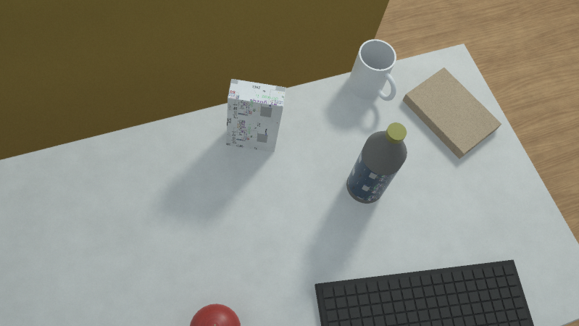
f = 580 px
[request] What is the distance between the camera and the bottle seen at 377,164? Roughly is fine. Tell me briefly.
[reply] The bottle seen at 377,164 sits about 0.91 m away.
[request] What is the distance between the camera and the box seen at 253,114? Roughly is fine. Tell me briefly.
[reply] The box seen at 253,114 sits about 0.96 m away.
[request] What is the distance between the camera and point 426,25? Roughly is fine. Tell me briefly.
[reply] Point 426,25 sits about 2.21 m away.
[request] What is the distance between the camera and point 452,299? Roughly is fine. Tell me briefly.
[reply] Point 452,299 sits about 0.97 m away.
